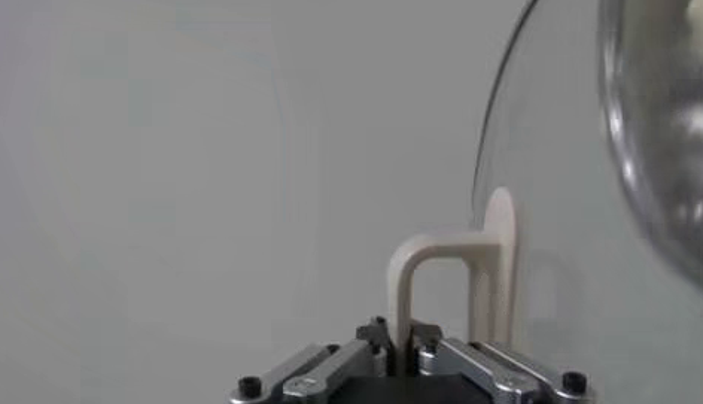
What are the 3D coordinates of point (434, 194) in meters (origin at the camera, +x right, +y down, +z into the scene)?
(0.089, -0.008, 0.525)

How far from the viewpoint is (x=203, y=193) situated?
55.2 cm

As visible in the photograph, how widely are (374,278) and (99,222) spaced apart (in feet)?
1.05

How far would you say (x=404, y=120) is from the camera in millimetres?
522

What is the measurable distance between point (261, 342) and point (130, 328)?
0.505 ft

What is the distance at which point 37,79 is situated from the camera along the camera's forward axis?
56.0 centimetres

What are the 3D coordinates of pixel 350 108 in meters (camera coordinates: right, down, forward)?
(0.000, -0.100, 0.526)

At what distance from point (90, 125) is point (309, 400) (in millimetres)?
516

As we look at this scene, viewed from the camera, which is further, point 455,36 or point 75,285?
point 75,285

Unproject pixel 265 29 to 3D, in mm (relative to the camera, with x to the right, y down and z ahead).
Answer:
(-91, -183, 529)

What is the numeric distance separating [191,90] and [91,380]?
35.7cm

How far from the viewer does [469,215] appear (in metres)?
0.52

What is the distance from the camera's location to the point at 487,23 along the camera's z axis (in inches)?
19.82

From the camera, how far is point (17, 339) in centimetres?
58.2

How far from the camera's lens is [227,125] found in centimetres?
54.4

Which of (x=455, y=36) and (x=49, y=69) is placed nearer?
(x=455, y=36)

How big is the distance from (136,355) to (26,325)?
0.445 ft

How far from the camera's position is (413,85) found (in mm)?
517

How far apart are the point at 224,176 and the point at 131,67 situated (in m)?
0.16

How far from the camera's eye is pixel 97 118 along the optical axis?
0.56 metres

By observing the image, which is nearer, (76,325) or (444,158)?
(444,158)
